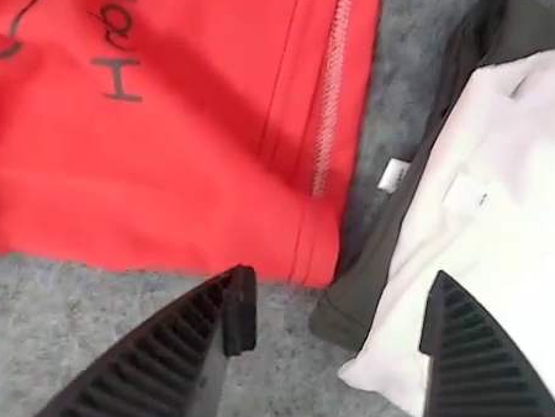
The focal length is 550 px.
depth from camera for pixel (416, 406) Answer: 23.6 centimetres
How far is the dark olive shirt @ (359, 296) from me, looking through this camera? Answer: 23.6 centimetres
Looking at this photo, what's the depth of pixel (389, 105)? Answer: 23.7 centimetres
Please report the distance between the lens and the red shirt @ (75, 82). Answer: 22.9 centimetres
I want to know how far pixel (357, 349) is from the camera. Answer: 25.1 centimetres
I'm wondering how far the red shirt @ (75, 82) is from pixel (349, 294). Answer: 14.4 centimetres
